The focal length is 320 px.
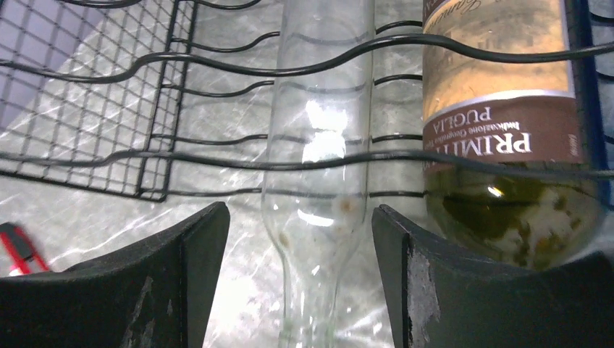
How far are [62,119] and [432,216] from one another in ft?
1.091

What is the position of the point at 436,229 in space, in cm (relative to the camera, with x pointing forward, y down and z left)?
(19.7, 3.6, -7.8)

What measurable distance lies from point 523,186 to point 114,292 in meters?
0.142

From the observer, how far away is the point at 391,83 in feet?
0.740

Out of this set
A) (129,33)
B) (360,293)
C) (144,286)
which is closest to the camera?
(144,286)

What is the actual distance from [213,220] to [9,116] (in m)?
0.329

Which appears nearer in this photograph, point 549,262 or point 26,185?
point 549,262

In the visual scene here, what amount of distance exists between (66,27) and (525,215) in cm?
40.8

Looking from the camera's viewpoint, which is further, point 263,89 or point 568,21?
point 263,89

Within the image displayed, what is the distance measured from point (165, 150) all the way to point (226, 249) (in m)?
0.099

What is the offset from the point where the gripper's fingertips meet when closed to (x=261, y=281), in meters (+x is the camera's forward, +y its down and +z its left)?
(0.068, 0.057, 0.030)

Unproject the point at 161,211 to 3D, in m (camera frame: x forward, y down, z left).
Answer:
(0.247, 0.031, 0.119)

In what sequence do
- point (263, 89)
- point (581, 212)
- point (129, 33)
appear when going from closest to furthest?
point (581, 212) < point (263, 89) < point (129, 33)

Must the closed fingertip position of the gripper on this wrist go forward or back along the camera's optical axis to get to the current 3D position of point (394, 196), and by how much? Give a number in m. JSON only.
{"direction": "forward", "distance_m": 0.060}

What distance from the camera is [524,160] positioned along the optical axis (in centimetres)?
12.1

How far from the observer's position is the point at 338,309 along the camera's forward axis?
0.202 metres

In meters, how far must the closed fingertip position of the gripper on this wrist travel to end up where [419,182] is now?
0.097

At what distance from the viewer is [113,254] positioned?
0.089m

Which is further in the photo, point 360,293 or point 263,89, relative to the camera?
point 263,89

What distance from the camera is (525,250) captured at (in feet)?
0.427

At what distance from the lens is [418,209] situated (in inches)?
8.03

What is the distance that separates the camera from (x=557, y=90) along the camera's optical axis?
0.122 m

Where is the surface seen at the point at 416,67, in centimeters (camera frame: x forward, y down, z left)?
(22.4, -7.5, -7.4)

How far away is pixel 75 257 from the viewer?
0.256 meters

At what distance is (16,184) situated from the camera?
0.287m

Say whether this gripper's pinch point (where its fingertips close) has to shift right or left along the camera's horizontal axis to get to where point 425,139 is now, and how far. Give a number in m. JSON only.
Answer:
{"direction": "right", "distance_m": 0.063}

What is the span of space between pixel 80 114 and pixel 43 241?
11.7 cm
